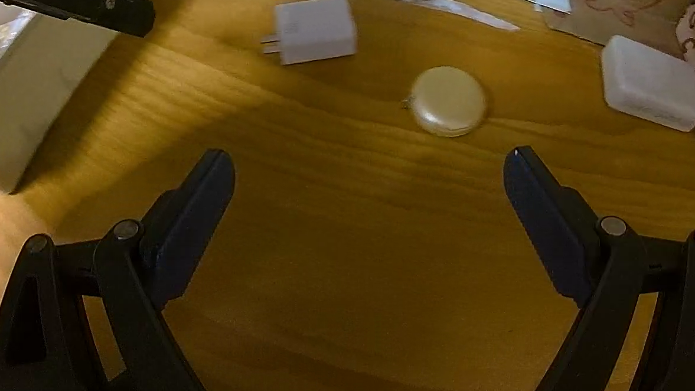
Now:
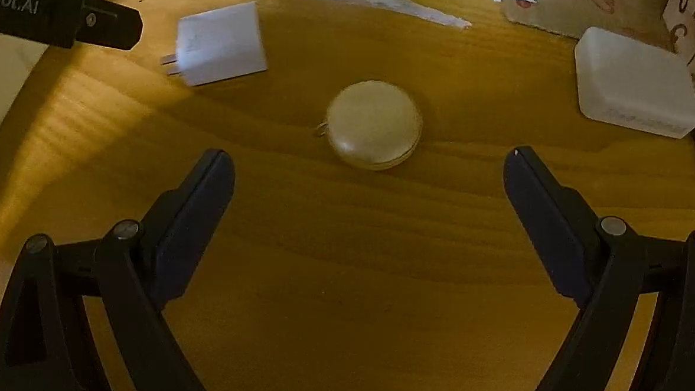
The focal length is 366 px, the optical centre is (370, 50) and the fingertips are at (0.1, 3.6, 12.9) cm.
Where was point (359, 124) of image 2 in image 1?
[437, 100]
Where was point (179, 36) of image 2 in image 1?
[276, 20]
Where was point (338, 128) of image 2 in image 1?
[420, 102]
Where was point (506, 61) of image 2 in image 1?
[548, 59]
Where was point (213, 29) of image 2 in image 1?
[309, 16]
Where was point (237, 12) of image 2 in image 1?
[330, 3]
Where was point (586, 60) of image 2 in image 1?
[611, 62]
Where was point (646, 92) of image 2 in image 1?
[659, 89]
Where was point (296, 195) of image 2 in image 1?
[384, 156]
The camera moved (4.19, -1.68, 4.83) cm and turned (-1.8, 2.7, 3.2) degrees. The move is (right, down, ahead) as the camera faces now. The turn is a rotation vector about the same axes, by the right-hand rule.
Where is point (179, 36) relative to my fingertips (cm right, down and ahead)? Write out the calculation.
In image 1: (276, 20)
Lens distortion: too large to triangulate
Depth ≈ 21.4 cm
Right of the camera ≈ -12.4 cm
Down from the camera ≈ -0.9 cm
From the fingertips = (right, down, depth) − fingertips = (-12.4, -0.9, 21.4) − (0.1, 3.6, 12.9) = (-12.5, -4.5, 8.5) cm
If I closed now, would that point be between the fingertips? no
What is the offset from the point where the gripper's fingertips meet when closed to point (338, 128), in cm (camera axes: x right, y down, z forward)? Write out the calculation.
In image 1: (420, 102)
Lens distortion: small
With the camera's turn undone = (420, 102) rotated by (1.8, -2.7, -3.2) degrees = (405, 88)
Disparity in x = 405 − 338 = 67 px
Pixels from centre = 405 − 370 = 35 px
Depth = (focal length × move right − pixels from centre × move ahead) / disparity = (366 × 4.19 − 35 × 4.83) / 67 = (1533.54 − 169.05) / 67 = 1364.49 / 67 = 20.4 cm
Right of the camera = (x − centre x) × depth / focal length = (338 − 370) × 20.4 / 366 = -1.8 cm
Down from the camera = (y − centre y) × depth / focal length = (128 − 50) × 20.4 / 366 = 4.3 cm
From the fingertips = (right, down, depth) − fingertips = (-1.8, 4.3, 20.4) − (0.1, 3.6, 12.9) = (-1.9, 0.7, 7.5) cm
If I closed now, would that point be between the fingertips? no
